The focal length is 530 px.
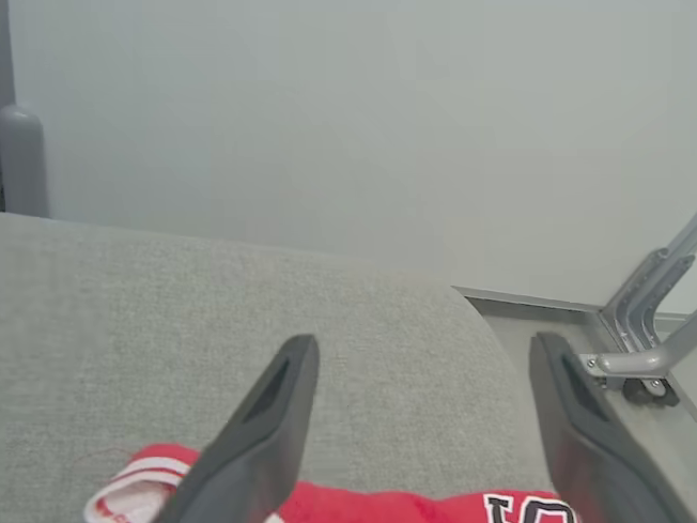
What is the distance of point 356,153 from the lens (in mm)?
681

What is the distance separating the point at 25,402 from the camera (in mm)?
221

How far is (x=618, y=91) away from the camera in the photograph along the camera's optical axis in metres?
0.67

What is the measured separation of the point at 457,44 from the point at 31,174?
491 mm

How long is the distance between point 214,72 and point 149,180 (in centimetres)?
16.1

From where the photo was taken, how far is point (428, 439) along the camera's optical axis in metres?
0.27

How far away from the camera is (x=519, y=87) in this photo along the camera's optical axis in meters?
0.65

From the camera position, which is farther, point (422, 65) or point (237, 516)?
point (422, 65)

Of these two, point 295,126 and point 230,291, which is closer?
point 230,291

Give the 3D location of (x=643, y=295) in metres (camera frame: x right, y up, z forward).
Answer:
(0.546, -0.062, 0.925)

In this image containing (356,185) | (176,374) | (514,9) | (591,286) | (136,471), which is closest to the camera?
(136,471)

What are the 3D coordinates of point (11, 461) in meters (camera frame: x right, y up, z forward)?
(-0.122, -0.073, 0.201)

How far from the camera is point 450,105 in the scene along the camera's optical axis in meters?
0.65

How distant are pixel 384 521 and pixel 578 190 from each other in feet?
2.28

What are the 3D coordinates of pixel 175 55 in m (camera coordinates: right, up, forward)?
(-0.173, 0.208, 0.579)

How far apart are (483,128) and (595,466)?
2.155ft

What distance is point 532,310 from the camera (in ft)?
3.25

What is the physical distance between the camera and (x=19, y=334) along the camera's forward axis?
0.25 metres

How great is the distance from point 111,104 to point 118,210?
0.14 m

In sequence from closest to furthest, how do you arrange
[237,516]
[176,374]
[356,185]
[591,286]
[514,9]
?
[237,516] → [176,374] → [514,9] → [356,185] → [591,286]

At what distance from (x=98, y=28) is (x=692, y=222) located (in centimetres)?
87.9

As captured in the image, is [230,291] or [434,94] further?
[434,94]

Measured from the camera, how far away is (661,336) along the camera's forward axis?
3.133 feet
